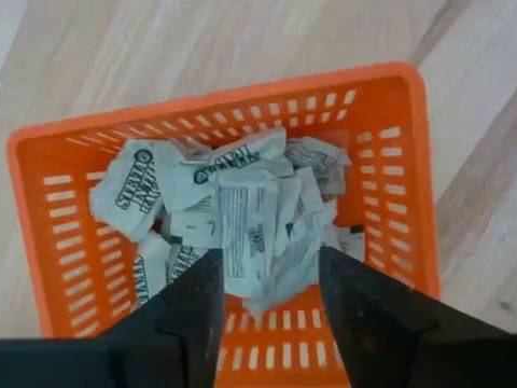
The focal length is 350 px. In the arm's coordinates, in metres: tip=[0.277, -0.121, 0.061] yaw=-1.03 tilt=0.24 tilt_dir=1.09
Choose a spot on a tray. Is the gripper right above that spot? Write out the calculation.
Tray: pixel (63, 231)
Going straight down, the gripper lands at: (273, 228)
Error right in the picture ≈ -0.090 m
Error up in the picture ≈ -0.001 m
Picture right, in the arm's axes = (cos(yaw), sin(yaw)) = (cos(-1.03), sin(-1.03)) = (0.515, -0.857)
Picture up, in the arm's axes = (-sin(yaw), cos(yaw)) = (0.857, 0.515)
Move = error right × picture right + error up × picture up = -0.090 × (0.515, -0.857) + (-0.001) × (0.857, 0.515) = (-0.047, 0.077) m
Goal = tip + move = (0.277, -0.121) + (-0.047, 0.077) = (0.230, -0.044) m
Distance to move = √((-0.047)² + 0.077²) = 0.090 m
Lined up (within 0.02 m)? 0.090 ≥ 0.02, so no
